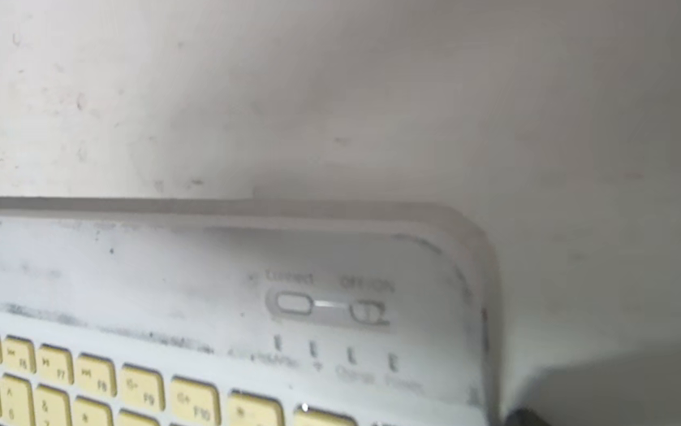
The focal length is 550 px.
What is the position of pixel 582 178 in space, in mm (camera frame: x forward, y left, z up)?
(98, -37, 6)

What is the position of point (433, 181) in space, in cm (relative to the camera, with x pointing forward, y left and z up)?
(10.6, -1.6, 0.6)

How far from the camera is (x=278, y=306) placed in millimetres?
116

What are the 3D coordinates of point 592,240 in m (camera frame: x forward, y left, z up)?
(0.099, -0.039, -0.003)

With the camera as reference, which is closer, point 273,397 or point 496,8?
point 496,8

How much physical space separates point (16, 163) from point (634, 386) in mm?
152

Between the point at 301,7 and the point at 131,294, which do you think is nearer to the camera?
the point at 301,7

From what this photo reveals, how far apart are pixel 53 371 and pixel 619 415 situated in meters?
0.131

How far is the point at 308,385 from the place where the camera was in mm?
117

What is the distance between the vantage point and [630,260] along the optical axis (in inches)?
3.87

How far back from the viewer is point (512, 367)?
108mm

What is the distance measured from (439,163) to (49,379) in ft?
0.397

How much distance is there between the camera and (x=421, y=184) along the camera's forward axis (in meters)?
0.107

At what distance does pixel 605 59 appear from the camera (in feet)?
0.304

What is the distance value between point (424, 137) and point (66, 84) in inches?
3.72

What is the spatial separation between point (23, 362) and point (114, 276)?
0.049 metres

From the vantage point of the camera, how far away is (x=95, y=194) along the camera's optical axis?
0.138m

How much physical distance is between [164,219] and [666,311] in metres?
0.095

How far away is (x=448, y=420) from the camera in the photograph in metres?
0.109

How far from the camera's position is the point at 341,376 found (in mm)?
114
